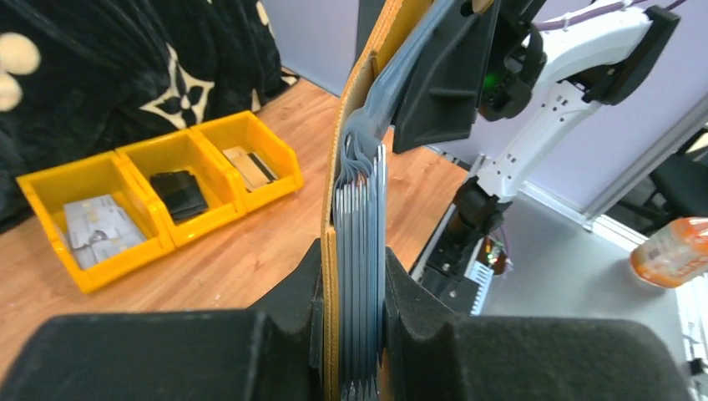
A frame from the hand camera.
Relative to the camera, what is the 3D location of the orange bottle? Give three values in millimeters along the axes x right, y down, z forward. 614, 109, 706
